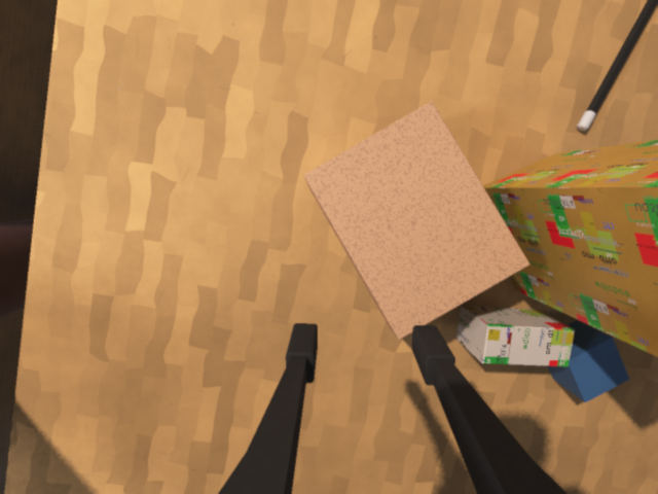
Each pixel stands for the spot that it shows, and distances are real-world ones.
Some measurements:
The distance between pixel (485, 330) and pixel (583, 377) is 90 millimeters.
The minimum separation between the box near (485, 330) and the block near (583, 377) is 5 millimeters.
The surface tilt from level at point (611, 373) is 0°.
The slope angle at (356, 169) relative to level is 12°.
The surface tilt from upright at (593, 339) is 0°.
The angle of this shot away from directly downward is 10°.
